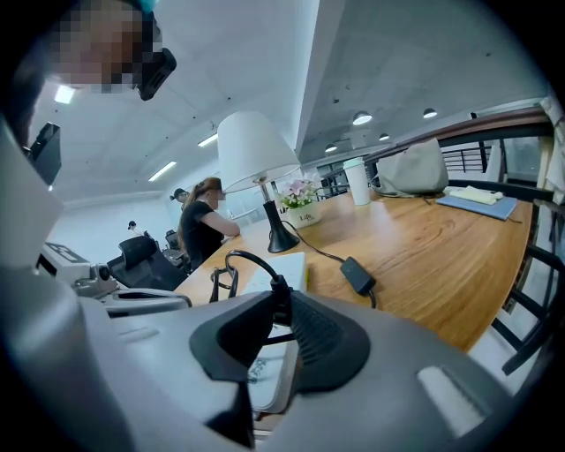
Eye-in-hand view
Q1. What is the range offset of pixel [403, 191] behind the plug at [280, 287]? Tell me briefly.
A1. The front-to-back separation from the plug at [280, 287] back to pixel [403, 191] is 0.29 m.

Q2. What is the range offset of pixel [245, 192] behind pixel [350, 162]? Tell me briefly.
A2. The front-to-back separation from pixel [350, 162] back to pixel [245, 192] is 3.63 m.

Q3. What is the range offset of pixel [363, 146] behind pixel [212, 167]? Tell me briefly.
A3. The front-to-back separation from pixel [212, 167] back to pixel [363, 146] is 0.94 m.

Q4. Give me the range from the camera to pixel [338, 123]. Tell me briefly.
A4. Measured from the camera, pixel [338, 123] is 3.96 m away.

